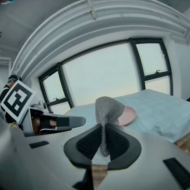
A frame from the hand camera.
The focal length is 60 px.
**How far does the grey knitted cloth seen at <107, 110> lie from the point of view of this shot? Use a full sentence.**
The z-distance from the camera to the grey knitted cloth seen at <107, 110> is 112 millimetres.

**In the actual world, the plate seen at <128, 114> is how far from the grey knitted cloth seen at <107, 110>? Use a full sentence.**
The 3D distance between the plate seen at <128, 114> and the grey knitted cloth seen at <107, 110> comes to 389 millimetres.

**Quick check: how far is the point at <101, 112> from the point at <108, 130>? Use a full sentence.**
The 3D distance between the point at <101, 112> and the point at <108, 130> comes to 36 millimetres.

